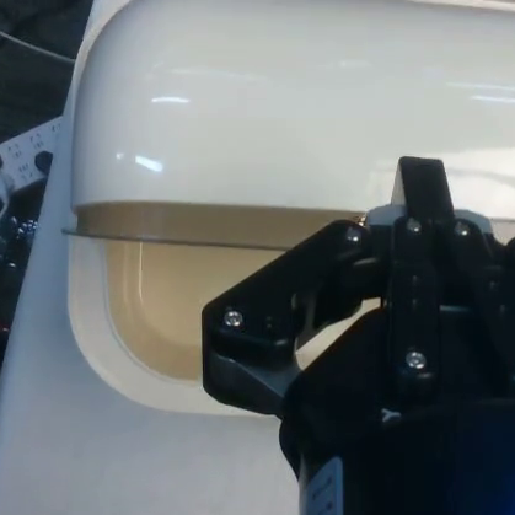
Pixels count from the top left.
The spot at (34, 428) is 0.0 cm above the table.
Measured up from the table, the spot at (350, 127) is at 25.7 cm.
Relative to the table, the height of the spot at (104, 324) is 14.5 cm.
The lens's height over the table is 61.4 cm.
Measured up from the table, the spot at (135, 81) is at 24.8 cm.
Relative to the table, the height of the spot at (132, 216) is 26.4 cm.
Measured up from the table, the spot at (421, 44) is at 24.3 cm.
